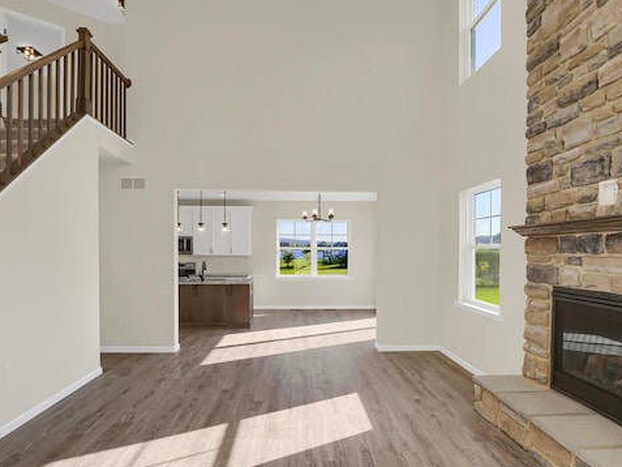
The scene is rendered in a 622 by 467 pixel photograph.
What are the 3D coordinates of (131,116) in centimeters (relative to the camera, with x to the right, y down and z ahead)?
(-241, -156, 572)

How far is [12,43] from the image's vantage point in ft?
22.6

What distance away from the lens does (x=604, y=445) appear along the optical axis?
7.68 feet

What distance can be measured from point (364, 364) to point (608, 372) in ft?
9.35

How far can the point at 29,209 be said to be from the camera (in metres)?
3.46

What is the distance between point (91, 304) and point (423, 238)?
4.18m

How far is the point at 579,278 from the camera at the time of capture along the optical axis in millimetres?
3005

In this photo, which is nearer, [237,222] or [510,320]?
[510,320]

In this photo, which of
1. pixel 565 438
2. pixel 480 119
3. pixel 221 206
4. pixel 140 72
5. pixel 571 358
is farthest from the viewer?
pixel 221 206

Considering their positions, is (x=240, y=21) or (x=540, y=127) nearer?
(x=540, y=127)

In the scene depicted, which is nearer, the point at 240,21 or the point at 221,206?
the point at 240,21

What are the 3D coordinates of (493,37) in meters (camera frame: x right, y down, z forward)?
(1.98, -2.14, 4.73)

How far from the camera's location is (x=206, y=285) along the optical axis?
768cm

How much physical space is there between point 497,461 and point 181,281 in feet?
19.8

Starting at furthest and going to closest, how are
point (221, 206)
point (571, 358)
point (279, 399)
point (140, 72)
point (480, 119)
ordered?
1. point (221, 206)
2. point (140, 72)
3. point (480, 119)
4. point (279, 399)
5. point (571, 358)

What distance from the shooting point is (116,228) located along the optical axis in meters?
5.73

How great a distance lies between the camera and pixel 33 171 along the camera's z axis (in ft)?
11.5

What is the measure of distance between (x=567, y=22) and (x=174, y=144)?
4549 mm

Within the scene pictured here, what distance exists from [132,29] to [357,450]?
5.75m

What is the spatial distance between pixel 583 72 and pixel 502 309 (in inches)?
85.9

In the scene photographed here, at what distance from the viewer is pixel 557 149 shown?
3.28 metres

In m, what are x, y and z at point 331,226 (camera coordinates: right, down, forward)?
(0.49, -0.17, 10.17)

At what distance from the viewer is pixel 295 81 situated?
586cm
